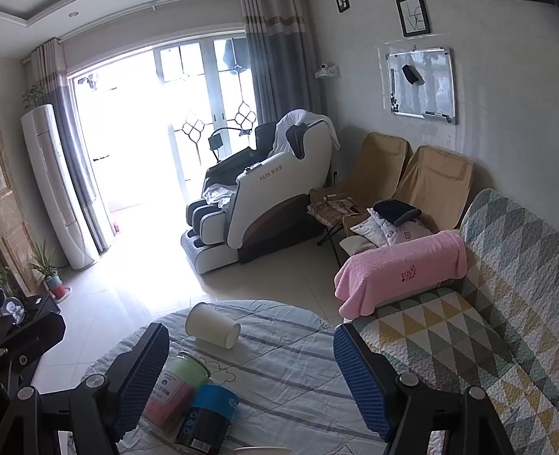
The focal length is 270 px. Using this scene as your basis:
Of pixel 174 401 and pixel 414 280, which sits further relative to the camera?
pixel 414 280

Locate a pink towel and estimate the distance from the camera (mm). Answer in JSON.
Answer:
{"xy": [401, 270], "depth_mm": 925}

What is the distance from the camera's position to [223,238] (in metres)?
1.895

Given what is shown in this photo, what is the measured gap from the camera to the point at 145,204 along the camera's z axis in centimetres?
331.9

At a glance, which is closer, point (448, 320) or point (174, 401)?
point (174, 401)

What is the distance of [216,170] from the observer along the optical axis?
2.228m

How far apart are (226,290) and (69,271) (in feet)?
6.142

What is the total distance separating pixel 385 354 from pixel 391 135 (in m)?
1.541

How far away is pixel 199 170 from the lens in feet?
9.242

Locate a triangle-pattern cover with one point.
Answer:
[513,330]

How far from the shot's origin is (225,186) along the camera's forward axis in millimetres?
2239

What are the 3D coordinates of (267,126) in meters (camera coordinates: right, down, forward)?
(-0.089, -0.939, 2.333)

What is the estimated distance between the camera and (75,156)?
2052mm

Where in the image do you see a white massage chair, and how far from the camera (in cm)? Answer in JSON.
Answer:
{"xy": [268, 197], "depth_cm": 186.8}

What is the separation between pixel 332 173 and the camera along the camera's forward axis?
8.759ft

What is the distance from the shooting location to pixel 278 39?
2.223m

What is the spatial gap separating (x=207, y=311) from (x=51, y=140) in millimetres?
2513

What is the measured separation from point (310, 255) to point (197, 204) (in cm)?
100.1

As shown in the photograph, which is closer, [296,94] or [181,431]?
[181,431]

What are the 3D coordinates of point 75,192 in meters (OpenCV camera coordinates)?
(-2.083, -0.438, 2.140)
